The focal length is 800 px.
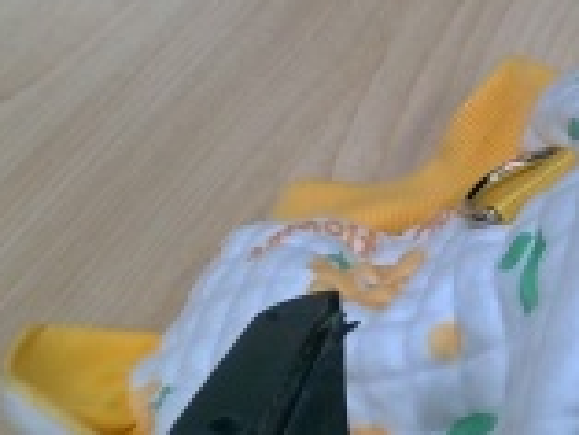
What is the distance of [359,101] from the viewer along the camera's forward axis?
0.253 metres

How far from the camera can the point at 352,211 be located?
22.5 cm

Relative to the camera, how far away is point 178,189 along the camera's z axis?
250 mm

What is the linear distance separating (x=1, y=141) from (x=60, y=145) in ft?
0.061

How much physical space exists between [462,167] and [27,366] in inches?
4.91

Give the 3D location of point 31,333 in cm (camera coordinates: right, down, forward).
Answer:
(-6.3, 3.0, 21.8)

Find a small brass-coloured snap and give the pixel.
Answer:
(510,186)

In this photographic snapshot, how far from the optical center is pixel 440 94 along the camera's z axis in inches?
9.78

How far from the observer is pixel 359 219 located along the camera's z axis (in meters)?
0.221

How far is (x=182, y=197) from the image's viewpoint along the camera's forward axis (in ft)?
0.817

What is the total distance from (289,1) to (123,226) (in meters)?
0.091

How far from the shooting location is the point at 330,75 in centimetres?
25.9

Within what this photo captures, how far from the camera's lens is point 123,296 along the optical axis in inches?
9.36

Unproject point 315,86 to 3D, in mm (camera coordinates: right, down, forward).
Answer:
(9, -40, 258)

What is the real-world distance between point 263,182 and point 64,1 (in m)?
0.098
